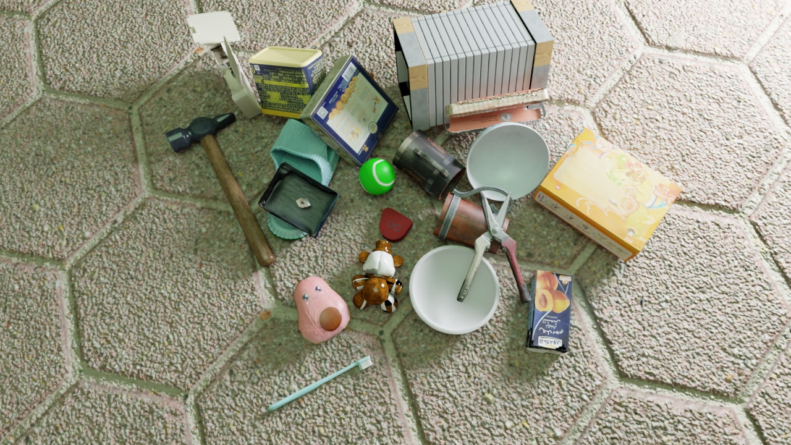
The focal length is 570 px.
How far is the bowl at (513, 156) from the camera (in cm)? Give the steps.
Opposite edges: (466, 160), (549, 159)
Actual size ≈ 14.8 cm
Size in pixels = sqrt((549 - 466)^2 + (160 - 159)^2) = 83 px
Depth = focal length * actual size / size in pixels = 570 * 14.8 / 83 = 101.6 cm
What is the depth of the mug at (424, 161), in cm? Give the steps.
Opposite edges: (402, 142), (455, 185)
Actual size ≈ 12.1 cm
Size in pixels = sqrt((455 - 402)^2 + (185 - 142)^2) = 68 px
Depth = focal length * actual size / size in pixels = 570 * 12.1 / 68 = 101.4 cm
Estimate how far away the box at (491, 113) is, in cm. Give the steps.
Opposite edges: (445, 116), (548, 99)
Actual size ≈ 18.3 cm
Size in pixels = sqrt((548 - 445)^2 + (116 - 99)^2) = 104 px
Depth = focal length * actual size / size in pixels = 570 * 18.3 / 104 = 100.3 cm
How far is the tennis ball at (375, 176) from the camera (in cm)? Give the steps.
Opposite edges: (377, 157), (377, 195)
Actual size ≈ 6.7 cm
Size in pixels = 195 - 157 = 38 px
Depth = focal length * actual size / size in pixels = 570 * 6.7 / 38 = 100.5 cm
